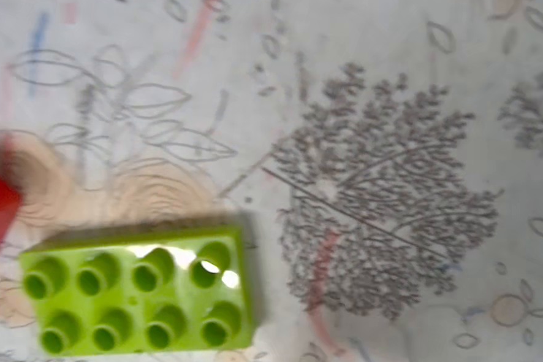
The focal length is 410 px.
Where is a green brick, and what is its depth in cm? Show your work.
Location: (153, 291)
Opposite edges: (132, 237), (142, 352)
Size in the image = sqrt((142 - 132)^2 + (352 - 237)^2) = 115 px
Real size: about 3.2 cm
Depth = focal length * real size / size in the image = 410 * 3.2 / 115 = 11.4 cm
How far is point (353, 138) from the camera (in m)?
0.104
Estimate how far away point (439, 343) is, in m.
0.118
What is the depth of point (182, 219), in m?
0.117
